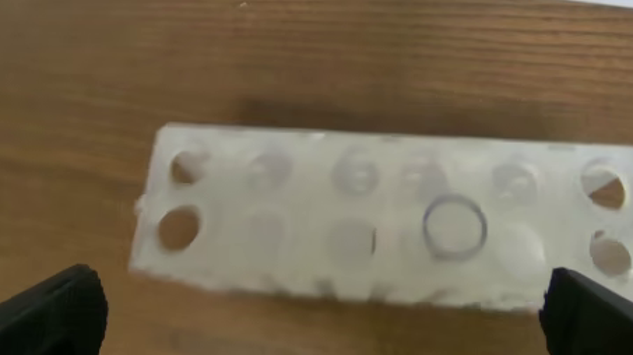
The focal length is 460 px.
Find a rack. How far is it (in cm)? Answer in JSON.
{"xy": [394, 235], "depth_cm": 16.3}
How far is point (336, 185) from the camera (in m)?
0.167
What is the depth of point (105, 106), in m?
0.293
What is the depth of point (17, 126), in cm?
29.1
